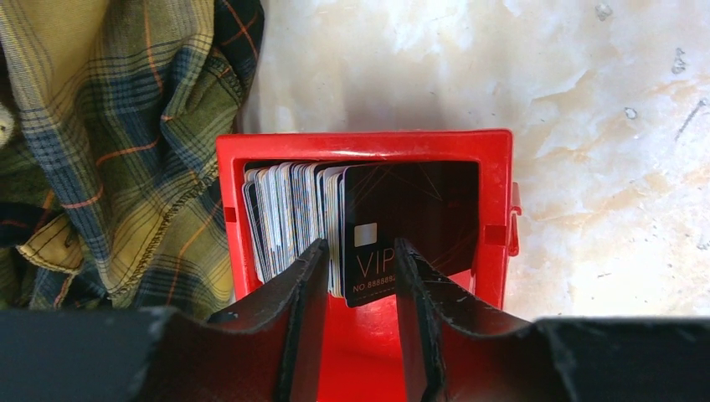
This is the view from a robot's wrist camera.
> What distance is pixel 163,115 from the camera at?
Approximately 18.8 cm
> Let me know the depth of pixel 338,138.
Approximately 13.6 cm
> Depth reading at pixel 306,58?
Approximately 21.5 cm
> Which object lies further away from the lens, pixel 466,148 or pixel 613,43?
Pixel 613,43
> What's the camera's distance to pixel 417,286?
Approximately 9.4 cm
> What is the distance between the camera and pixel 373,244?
Approximately 13.7 cm
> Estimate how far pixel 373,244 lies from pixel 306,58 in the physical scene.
Approximately 13.3 cm
